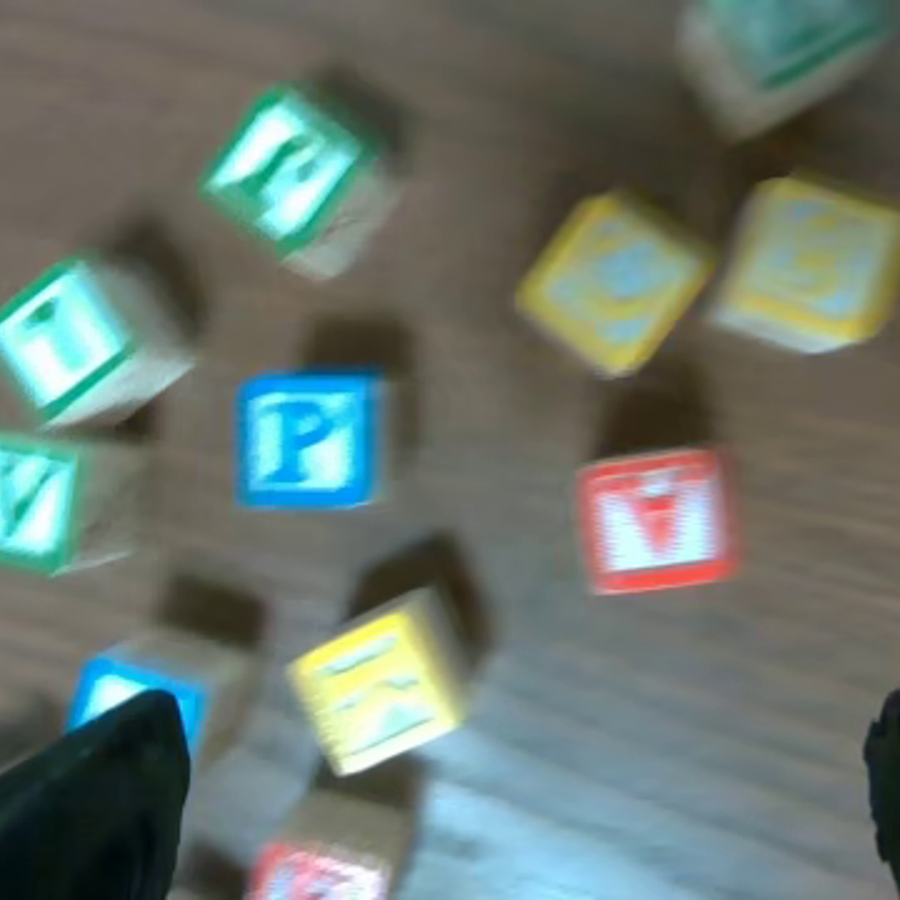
If a bug swapped left and right in a detector, which object would it wrongly call the right one, the yellow-topped cube seen at (618,276) or the yellow-edged cube seen at (383,678)?
The yellow-edged cube
If this photo were printed on clear film and viewed from the front, would the yellow-edged cube seen at (383,678) be on the right or left of the yellow-topped cube seen at (618,276)?
Left
